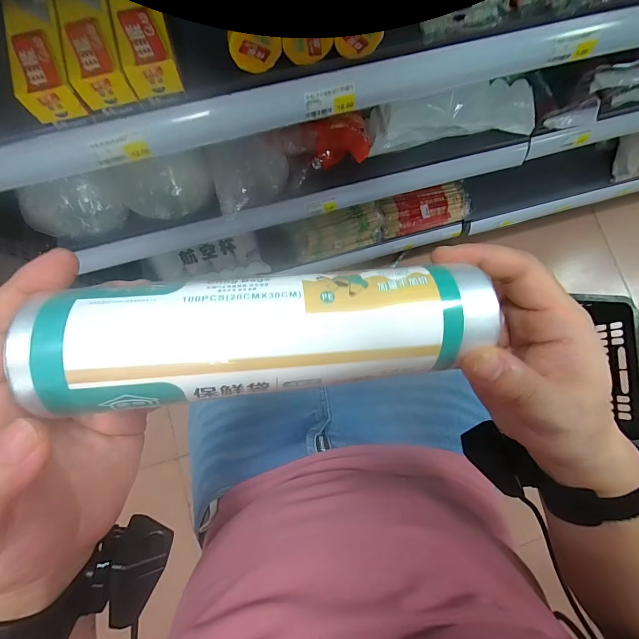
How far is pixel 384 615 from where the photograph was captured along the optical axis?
0.689 feet

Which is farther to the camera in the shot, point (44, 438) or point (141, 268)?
point (141, 268)

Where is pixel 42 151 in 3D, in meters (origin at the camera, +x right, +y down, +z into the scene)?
(-0.294, -0.179, 0.359)

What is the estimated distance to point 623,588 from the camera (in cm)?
23.5

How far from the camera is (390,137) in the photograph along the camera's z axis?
542 mm

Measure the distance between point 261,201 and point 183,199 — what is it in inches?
5.27

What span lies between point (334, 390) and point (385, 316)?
345 millimetres

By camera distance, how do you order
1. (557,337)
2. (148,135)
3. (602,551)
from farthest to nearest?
(148,135) > (602,551) > (557,337)

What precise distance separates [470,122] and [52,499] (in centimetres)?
67.7

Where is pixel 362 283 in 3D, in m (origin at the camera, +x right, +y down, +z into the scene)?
(0.020, -0.017, 0.154)

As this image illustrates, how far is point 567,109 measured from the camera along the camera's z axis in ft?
2.004

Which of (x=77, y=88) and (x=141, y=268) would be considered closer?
(x=77, y=88)

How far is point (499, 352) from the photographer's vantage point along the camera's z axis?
157mm

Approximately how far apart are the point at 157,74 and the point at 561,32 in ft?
1.509

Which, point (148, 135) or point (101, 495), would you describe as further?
point (148, 135)

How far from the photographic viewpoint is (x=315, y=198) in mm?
622

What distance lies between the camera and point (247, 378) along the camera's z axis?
0.145m

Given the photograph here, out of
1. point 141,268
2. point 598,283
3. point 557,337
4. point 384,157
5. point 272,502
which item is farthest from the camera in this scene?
point 598,283

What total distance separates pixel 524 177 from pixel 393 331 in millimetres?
1263

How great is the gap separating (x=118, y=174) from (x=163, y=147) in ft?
0.622

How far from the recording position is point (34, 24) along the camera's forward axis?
31.7 centimetres

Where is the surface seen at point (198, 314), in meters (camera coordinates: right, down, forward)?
(-0.050, -0.002, 0.140)

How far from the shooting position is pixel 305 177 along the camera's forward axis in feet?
1.923
